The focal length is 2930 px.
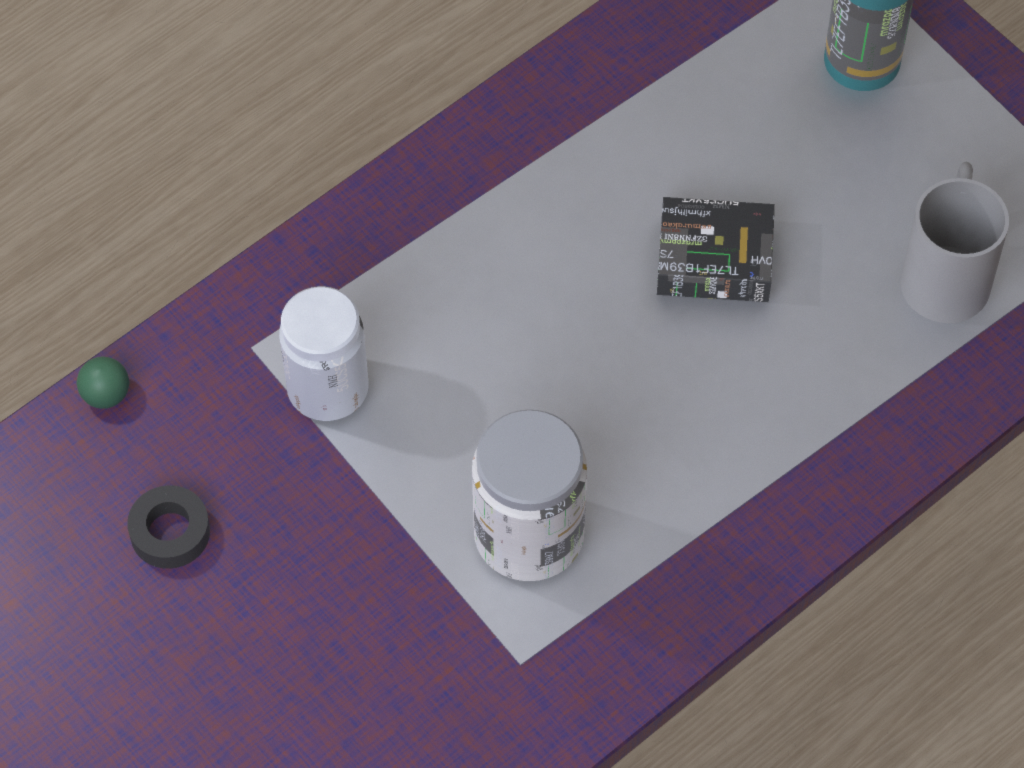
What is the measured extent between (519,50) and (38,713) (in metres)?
1.56

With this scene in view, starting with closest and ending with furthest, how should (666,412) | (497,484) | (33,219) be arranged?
(497,484) → (666,412) → (33,219)

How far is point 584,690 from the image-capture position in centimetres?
212.1

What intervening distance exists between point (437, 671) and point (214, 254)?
1309 mm

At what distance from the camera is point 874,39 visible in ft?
7.58

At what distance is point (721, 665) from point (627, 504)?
0.475 ft

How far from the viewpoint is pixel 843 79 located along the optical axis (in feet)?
7.76

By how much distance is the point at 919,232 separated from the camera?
7.195ft

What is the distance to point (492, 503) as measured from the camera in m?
2.07

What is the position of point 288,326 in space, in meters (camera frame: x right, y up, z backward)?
(-0.163, 0.042, -2.144)

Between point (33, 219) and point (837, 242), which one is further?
point (33, 219)

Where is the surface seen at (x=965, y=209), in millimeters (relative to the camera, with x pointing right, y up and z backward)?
(347, 134, -2245)

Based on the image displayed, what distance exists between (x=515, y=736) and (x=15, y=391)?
4.309ft

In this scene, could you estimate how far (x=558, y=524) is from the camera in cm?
208.4

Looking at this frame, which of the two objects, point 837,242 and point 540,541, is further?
point 837,242

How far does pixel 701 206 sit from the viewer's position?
7.485 feet

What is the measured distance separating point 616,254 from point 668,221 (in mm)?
52

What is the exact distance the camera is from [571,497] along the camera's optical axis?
2.07 m

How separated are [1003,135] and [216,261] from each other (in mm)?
1240

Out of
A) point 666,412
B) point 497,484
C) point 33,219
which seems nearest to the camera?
point 497,484

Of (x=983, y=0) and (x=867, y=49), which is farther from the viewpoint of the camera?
(x=983, y=0)

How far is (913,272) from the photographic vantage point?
223.7 centimetres

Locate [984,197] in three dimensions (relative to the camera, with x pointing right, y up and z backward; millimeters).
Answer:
(358, 141, -2220)
